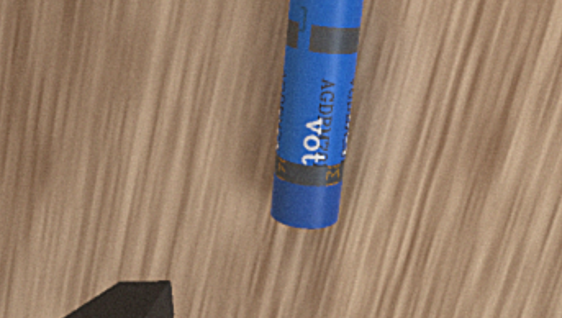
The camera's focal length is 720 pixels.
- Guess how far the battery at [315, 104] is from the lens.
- ~20.3 cm
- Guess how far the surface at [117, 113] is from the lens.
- ~23.1 cm
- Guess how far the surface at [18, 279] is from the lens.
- ~25.2 cm
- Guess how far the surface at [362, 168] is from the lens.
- ~23.0 cm
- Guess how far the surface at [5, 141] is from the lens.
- ~23.7 cm
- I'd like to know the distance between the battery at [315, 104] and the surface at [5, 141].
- ~10.2 cm
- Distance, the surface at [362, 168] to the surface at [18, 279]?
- ~12.0 cm
